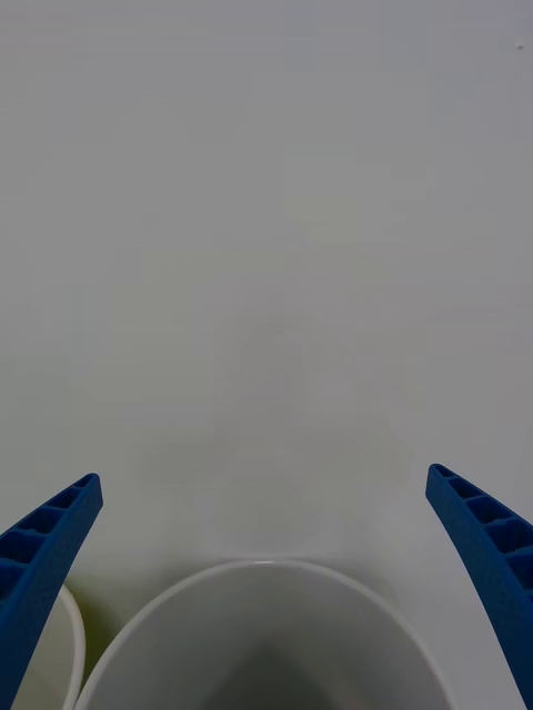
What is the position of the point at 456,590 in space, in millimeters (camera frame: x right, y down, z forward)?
(148, 177, 327)

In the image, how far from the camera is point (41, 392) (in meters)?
0.273

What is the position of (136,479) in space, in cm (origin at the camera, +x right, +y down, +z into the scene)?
(-8.5, 8.3, 29.5)

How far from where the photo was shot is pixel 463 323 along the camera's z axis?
256 mm

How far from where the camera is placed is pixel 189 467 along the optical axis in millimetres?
291

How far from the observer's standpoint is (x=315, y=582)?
0.315m

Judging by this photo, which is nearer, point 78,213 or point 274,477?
point 78,213

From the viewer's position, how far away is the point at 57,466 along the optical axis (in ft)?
0.960

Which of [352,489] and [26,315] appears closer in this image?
[26,315]

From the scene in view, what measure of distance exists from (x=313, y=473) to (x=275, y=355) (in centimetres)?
8.7

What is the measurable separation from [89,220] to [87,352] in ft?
0.254

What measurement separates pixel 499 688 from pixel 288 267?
1.315 feet

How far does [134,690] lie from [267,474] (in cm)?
16.2

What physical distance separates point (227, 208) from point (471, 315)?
0.506ft

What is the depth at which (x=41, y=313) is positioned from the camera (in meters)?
0.258

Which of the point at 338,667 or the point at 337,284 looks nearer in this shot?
the point at 337,284

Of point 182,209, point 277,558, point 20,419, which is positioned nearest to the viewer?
point 182,209

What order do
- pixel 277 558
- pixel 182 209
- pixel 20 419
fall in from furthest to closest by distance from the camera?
pixel 277 558
pixel 20 419
pixel 182 209

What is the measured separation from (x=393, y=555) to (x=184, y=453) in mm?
170

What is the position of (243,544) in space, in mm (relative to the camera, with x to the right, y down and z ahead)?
(-13, 135, 315)

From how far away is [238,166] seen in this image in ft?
0.778

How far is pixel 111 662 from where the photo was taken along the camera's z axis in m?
0.261

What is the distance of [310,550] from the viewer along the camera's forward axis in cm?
31.6
